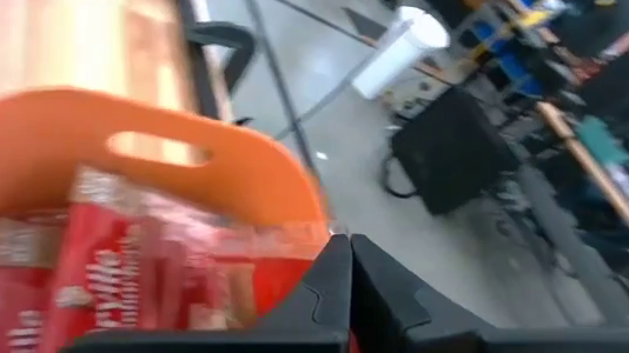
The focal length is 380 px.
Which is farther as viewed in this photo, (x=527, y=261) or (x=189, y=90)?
(x=527, y=261)

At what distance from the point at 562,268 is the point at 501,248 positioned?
0.507m

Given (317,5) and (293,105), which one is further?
(317,5)

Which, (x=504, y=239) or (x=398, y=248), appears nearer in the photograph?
(x=398, y=248)

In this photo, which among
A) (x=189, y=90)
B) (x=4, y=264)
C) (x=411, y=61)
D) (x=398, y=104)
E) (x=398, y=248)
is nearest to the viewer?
(x=4, y=264)

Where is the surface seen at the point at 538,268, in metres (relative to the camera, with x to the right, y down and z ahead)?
(1.621, 0.668, 2.711)

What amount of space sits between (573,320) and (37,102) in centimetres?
306.4

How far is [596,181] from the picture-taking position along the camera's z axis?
1.836m

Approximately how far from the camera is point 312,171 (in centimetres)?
181.8

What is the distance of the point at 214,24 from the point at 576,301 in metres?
3.054

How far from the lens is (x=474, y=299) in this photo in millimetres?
2036

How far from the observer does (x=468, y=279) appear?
2105 millimetres

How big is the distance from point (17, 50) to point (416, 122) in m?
2.055

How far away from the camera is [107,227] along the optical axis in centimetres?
20.1

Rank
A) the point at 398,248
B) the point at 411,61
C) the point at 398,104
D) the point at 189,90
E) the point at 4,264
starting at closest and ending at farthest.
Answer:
the point at 4,264
the point at 189,90
the point at 398,248
the point at 411,61
the point at 398,104

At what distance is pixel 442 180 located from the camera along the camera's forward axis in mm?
2087

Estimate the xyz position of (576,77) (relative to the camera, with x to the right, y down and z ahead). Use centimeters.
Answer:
(161.4, -61.2, 232.3)

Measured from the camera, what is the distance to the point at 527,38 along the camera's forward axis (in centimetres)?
235.0

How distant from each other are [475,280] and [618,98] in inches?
54.64

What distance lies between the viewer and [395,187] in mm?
2169

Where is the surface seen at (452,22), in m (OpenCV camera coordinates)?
(1.604, -1.778, 4.409)

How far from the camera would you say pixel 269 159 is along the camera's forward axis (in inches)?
10.57

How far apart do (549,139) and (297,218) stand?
2.369 metres
